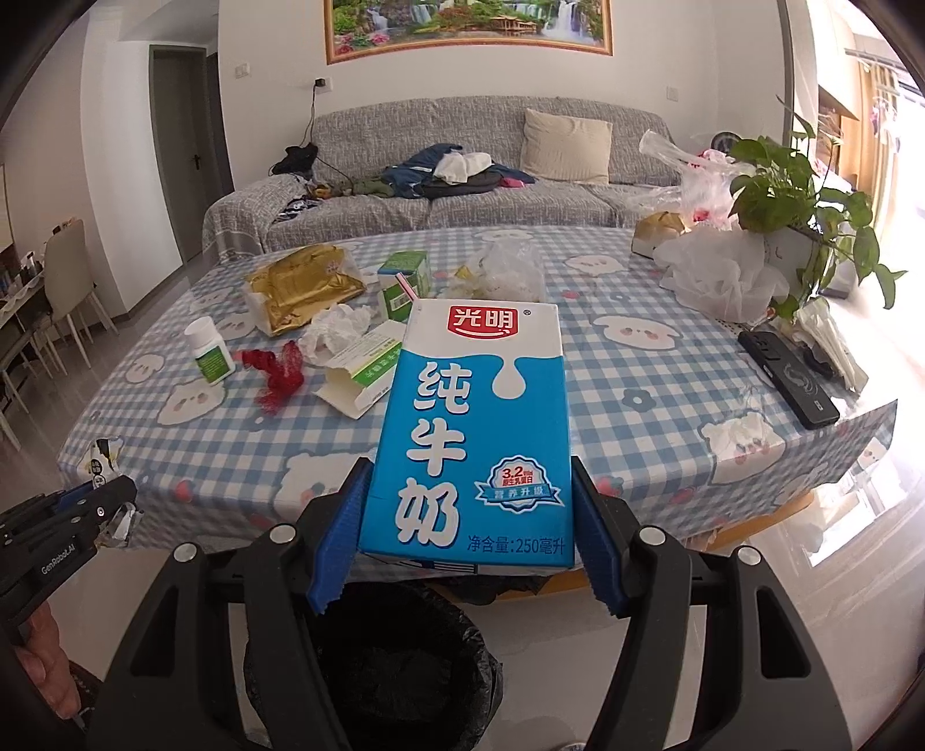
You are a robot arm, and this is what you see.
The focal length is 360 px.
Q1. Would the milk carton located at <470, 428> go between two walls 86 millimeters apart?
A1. yes

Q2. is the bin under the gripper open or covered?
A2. open

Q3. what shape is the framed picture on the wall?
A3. rectangular

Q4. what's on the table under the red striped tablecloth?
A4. the tablecloth is blue and white checked, not red striped

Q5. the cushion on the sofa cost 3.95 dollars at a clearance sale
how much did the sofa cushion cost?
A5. 3.95 dollars

